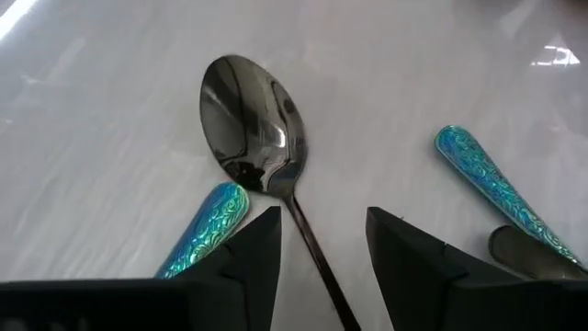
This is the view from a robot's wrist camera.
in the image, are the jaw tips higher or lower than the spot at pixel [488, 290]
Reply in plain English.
In the image, the jaw tips appear higher than the spot at pixel [488, 290].
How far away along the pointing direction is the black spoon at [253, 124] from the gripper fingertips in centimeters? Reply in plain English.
Around 4.7 centimeters forward.
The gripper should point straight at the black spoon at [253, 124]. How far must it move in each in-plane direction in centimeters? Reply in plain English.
Just 3.1 centimeters to the left and 2.6 centimeters up.
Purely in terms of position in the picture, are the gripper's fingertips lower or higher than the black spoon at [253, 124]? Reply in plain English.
The gripper's fingertips are lower in the picture.
